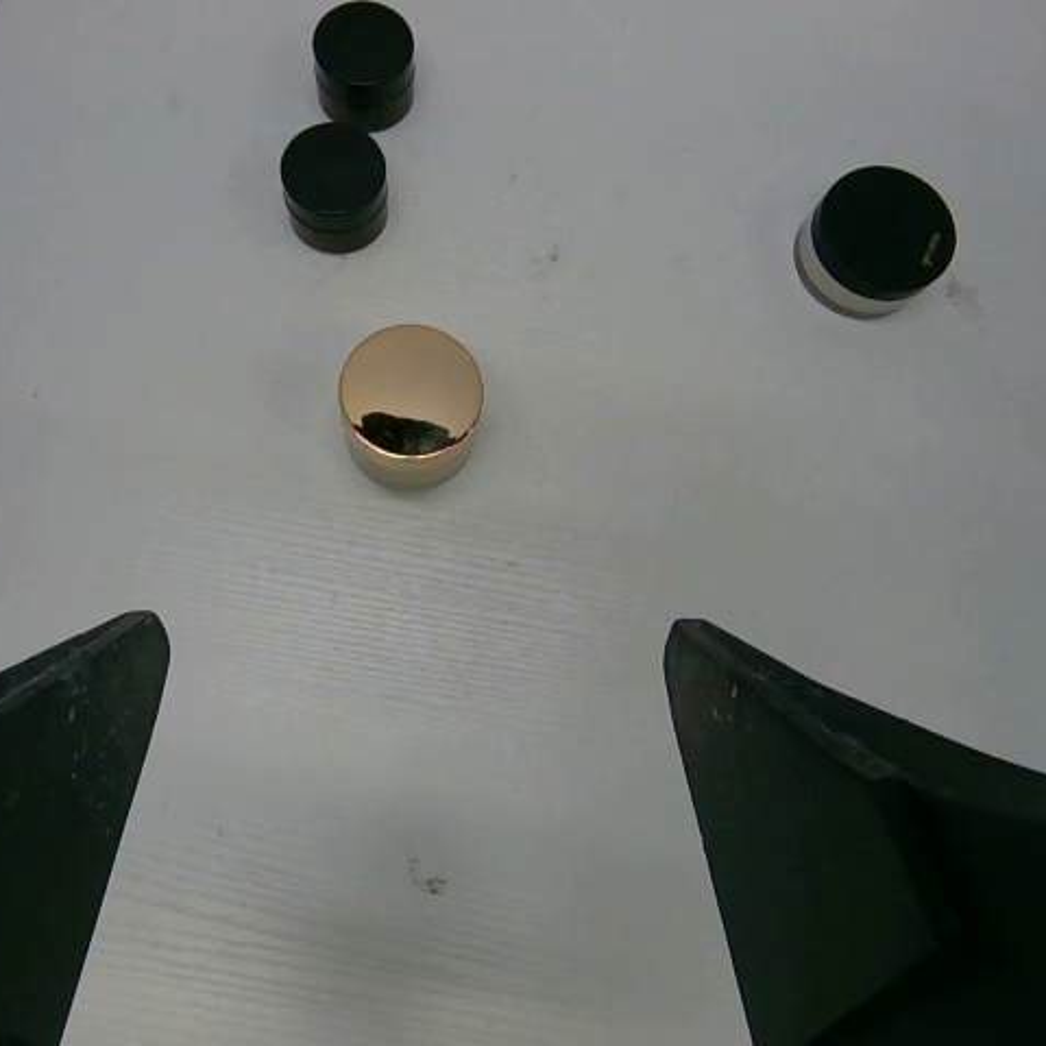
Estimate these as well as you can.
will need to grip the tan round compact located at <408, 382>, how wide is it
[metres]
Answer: I'd put it at 0.053m.
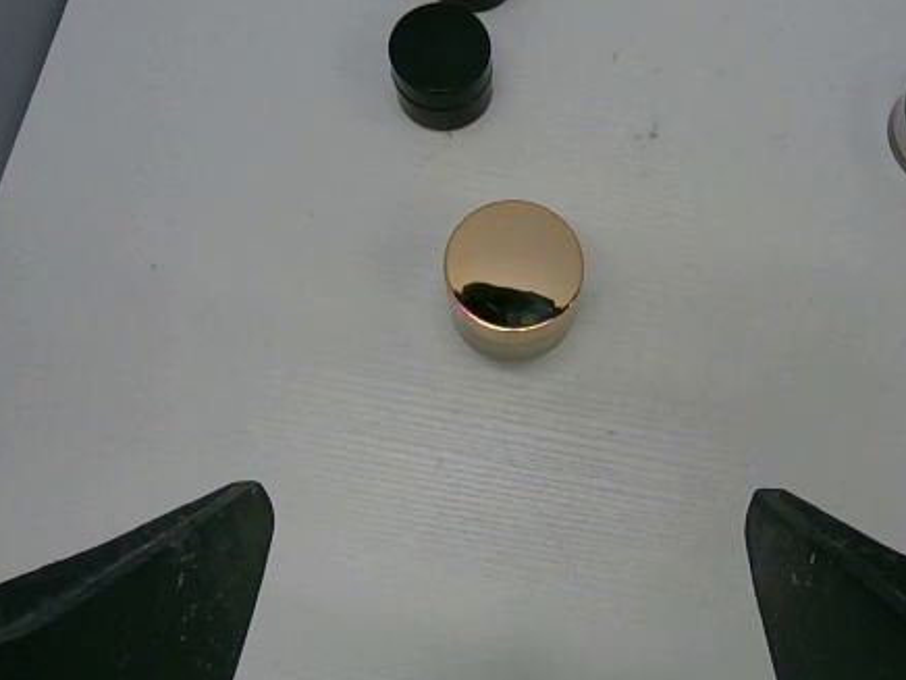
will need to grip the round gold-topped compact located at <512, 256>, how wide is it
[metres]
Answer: I'd put it at 0.051m.
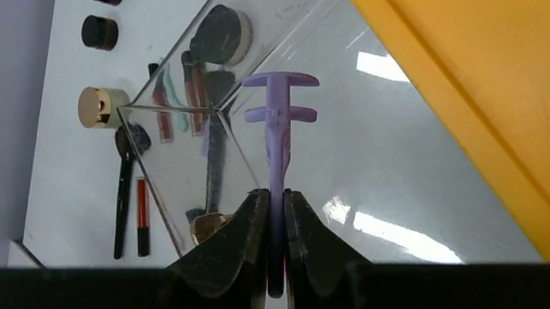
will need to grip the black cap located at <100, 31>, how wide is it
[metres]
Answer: I'd put it at 0.051m.
